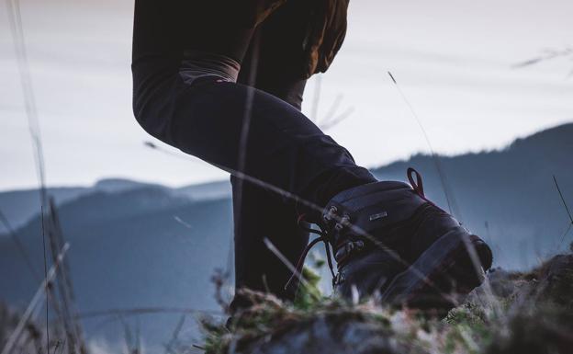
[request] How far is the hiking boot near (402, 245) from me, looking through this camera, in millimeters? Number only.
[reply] 1117
